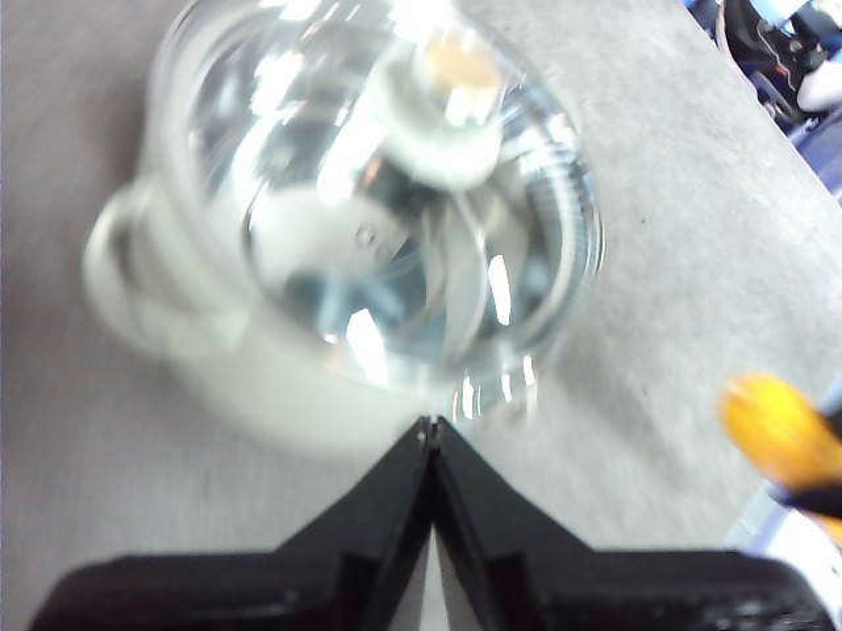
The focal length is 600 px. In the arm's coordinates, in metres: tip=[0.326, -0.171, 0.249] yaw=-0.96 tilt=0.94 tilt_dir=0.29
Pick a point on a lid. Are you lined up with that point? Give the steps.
Lid: pixel (396, 224)
Going straight down, the gripper lands at: (256, 567)
Offset right in the picture ≈ 0.045 m
Offset up in the picture ≈ 0.190 m
Picture right, in the arm's axes = (cos(yaw), sin(yaw)) = (cos(-0.96), sin(-0.96)) = (0.574, -0.819)
Picture up, in the arm's axes = (-sin(yaw), cos(yaw)) = (0.819, 0.574)
Move = offset right * picture right + offset up * picture up = 0.045 * (0.574, -0.819) + 0.190 * (0.819, 0.574) = (0.181, 0.072) m
Target = tip + move = (0.326, -0.171) + (0.181, 0.072) = (0.507, -0.099) m
Length of the move = sqrt(0.181^2 + 0.072^2) = 0.195 m
Lined up (within 0.02 m)? 0.195 >= 0.02, so no
